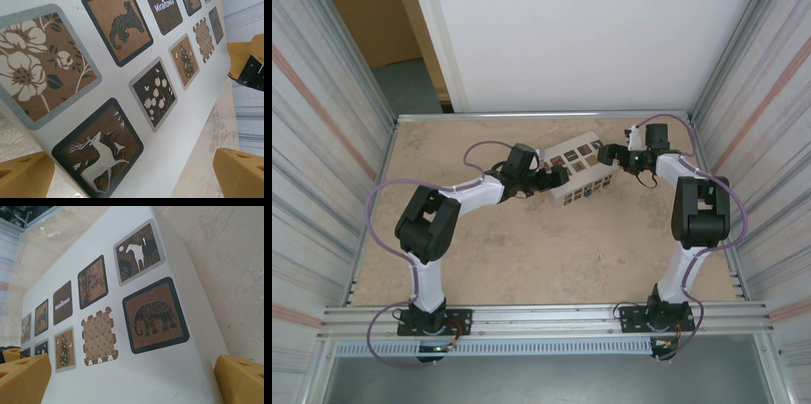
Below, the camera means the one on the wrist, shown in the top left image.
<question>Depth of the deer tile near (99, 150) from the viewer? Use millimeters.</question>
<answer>I'd estimate 76 mm.</answer>
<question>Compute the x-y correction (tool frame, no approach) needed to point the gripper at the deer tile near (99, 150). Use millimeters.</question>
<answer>Roughly 16 mm to the left and 16 mm up.</answer>
